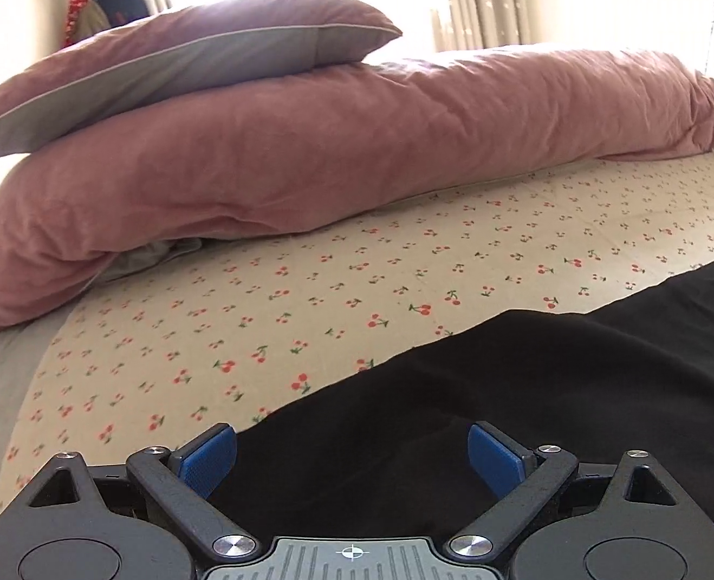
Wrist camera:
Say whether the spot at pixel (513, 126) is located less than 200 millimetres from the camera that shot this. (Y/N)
N
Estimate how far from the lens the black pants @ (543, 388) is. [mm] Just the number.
208
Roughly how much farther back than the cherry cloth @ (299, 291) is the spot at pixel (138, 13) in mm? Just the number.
1115
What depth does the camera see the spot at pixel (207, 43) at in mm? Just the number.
394
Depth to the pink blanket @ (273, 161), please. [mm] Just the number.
388
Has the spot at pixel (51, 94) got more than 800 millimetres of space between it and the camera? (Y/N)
N
